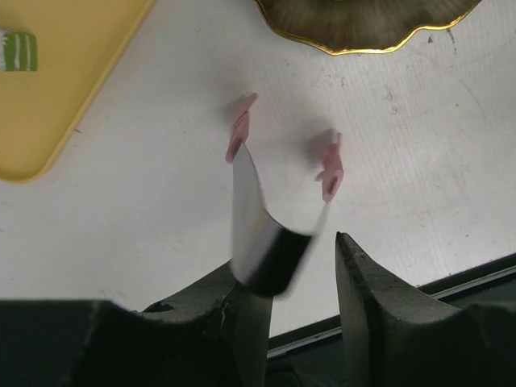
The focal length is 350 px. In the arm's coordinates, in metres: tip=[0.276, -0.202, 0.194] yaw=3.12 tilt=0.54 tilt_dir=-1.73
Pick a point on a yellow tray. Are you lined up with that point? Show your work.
Yellow tray: pixel (25, 108)
Going straight down, the gripper lands at: (291, 152)
Error right in the picture ≈ -0.218 m
Error up in the picture ≈ 0.040 m
Picture right, in the arm's axes = (cos(yaw), sin(yaw)) = (cos(3.12), sin(3.12)) = (-1.000, 0.022)
Picture up, in the arm's axes = (-sin(yaw), cos(yaw)) = (-0.022, -1.000)
Move = error right × picture right + error up × picture up = -0.218 × (-1.000, 0.022) + 0.040 × (-0.022, -1.000) = (0.217, -0.045) m
New position = tip + move = (0.276, -0.202) + (0.217, -0.045) = (0.493, -0.247) m
Length of the move = √(0.217² + (-0.045)²) = 0.222 m
Lined up (within 0.02 m)? 0.222 ≥ 0.02, so no
